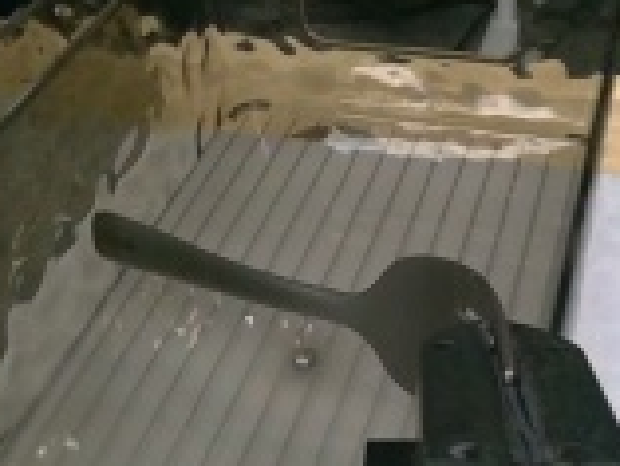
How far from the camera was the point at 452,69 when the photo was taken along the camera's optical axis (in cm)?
32.3

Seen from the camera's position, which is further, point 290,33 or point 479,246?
point 290,33

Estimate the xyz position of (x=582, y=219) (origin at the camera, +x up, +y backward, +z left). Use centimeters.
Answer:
(0.3, -18.3, -5.9)

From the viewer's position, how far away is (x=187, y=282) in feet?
0.954

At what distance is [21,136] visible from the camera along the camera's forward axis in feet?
0.809

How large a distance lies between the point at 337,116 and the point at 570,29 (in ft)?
0.312

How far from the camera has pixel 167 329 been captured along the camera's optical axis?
27.6cm

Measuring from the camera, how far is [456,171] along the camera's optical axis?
316mm

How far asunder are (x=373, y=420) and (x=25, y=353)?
10.3cm

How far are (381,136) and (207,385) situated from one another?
12.8 cm

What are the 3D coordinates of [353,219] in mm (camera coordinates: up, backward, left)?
(4, -305, -16)

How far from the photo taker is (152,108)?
0.311 meters

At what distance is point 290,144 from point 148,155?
58 mm

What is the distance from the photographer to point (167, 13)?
1.024ft

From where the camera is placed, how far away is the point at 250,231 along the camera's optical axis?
1.007ft

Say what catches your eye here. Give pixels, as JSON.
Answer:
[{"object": "fork", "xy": [262, 286]}]

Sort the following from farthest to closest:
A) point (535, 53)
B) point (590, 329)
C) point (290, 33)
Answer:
point (290, 33), point (535, 53), point (590, 329)
